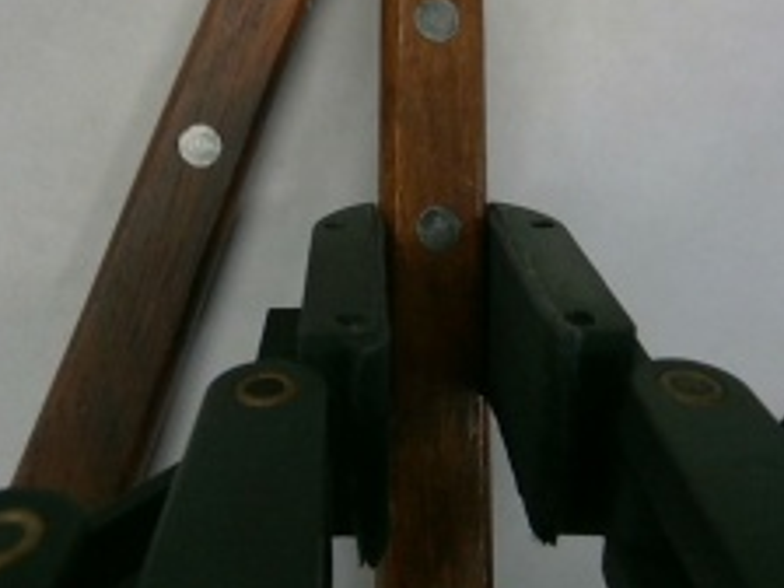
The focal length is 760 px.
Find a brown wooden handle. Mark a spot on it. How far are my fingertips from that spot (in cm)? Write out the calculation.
Where the fingertips would meet: at (435, 264), depth ~ 11.4 cm
Brown wooden handle: at (96, 432), depth ~ 10.6 cm
Forward = object depth - fingertip depth = 10.6 - 11.4 = -0.8 cm
Right of the fingertips ~ -4.8 cm
Down from the fingertips ~ 2.3 cm
Distance = sqrt(forward**2 + right**2 + down**2) = sqrt((-0.8)**2 + (-4.8)**2 + 2.3**2) = 5.4 cm
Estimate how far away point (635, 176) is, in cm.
12.6
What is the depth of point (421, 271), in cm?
8.9
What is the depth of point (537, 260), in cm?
8.1
